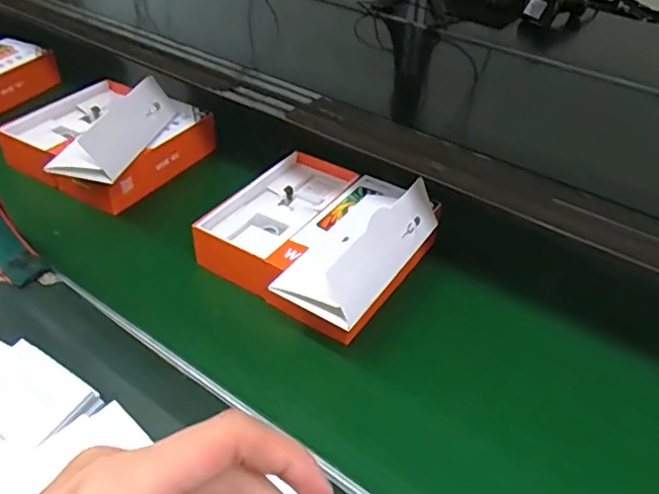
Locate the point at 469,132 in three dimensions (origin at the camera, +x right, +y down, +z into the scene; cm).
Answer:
(34.2, -28.2, 142.3)

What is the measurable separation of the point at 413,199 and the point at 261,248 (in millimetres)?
172

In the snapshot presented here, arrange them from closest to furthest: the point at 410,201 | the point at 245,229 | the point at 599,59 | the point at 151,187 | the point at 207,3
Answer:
the point at 410,201, the point at 245,229, the point at 151,187, the point at 599,59, the point at 207,3

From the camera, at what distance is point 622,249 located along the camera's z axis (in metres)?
0.701

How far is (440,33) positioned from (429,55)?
50 millimetres

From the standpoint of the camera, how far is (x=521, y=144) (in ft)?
4.700

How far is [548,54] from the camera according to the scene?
4.342 feet

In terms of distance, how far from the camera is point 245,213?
631mm

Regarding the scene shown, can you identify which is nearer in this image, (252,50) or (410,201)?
(410,201)

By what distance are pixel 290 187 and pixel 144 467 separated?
0.513 m

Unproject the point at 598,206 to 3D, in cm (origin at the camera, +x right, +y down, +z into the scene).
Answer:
(33.6, -5.1, 72.7)

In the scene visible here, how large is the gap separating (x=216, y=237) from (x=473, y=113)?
0.963 metres

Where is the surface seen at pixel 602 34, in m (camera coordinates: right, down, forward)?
(0.618, -0.480, 1.312)

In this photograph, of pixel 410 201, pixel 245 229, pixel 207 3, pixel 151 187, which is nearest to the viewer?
pixel 410 201

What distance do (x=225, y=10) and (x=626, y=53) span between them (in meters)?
1.120

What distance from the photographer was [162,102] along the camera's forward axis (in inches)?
28.49

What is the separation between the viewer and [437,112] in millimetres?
1325

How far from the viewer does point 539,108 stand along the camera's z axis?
1387 millimetres

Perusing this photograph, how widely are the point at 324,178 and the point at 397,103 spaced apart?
0.681m

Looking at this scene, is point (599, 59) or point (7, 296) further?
point (599, 59)

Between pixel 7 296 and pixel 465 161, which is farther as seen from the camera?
pixel 465 161

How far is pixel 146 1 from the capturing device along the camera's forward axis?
1604 mm

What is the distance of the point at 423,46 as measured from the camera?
120.5 centimetres
